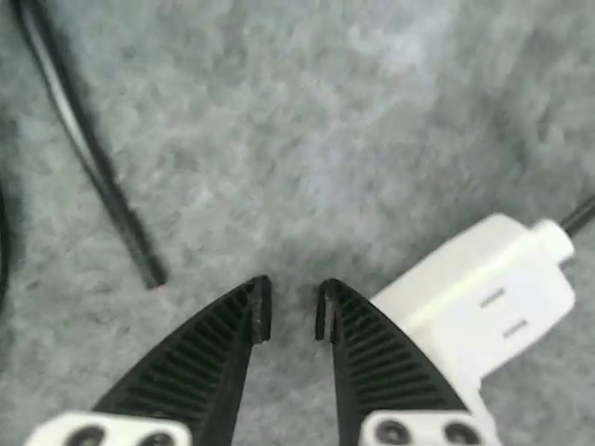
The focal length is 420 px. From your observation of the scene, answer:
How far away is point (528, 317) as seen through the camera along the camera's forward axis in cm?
11.4

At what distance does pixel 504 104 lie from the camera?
11.4cm

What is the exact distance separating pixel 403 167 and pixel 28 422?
13.6cm

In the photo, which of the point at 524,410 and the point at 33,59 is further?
the point at 524,410

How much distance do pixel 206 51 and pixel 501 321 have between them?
103mm

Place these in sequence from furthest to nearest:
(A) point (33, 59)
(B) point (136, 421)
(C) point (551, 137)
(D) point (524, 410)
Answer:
(D) point (524, 410) → (C) point (551, 137) → (A) point (33, 59) → (B) point (136, 421)

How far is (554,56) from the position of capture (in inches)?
4.41

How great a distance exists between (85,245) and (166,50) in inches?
2.17

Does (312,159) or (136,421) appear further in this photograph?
(312,159)

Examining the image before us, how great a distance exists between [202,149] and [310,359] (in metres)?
0.071

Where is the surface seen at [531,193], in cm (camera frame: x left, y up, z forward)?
(-6.5, 0.9, 12.2)

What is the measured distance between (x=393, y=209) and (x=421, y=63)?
0.128 feet

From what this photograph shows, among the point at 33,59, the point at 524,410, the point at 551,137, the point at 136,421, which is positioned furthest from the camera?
the point at 524,410

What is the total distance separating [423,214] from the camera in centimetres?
12.0

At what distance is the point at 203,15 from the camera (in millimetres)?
100

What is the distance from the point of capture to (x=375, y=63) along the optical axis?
0.107 m

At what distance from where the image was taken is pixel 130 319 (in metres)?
0.120

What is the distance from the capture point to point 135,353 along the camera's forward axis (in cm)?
12.4

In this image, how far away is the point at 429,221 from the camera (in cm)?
12.1

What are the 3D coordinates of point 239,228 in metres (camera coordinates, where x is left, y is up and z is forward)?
(0.018, -0.001, 0.116)

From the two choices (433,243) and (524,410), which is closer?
(433,243)

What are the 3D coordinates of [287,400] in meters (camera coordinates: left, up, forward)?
(0.006, -0.057, 0.134)

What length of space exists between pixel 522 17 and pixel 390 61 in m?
0.036
